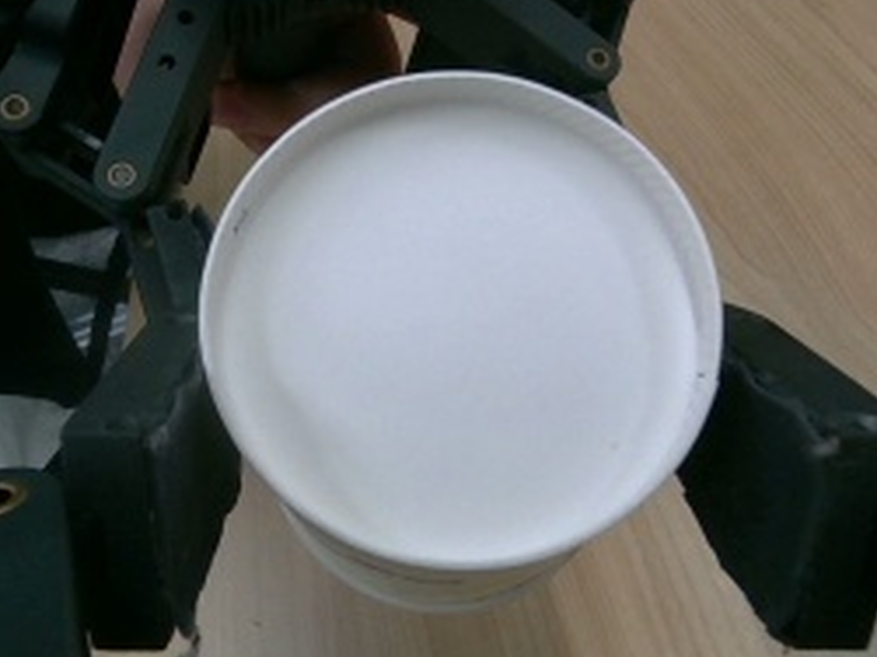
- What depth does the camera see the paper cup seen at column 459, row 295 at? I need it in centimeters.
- About 8.4 cm
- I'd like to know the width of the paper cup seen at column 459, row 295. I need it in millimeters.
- About 55 mm
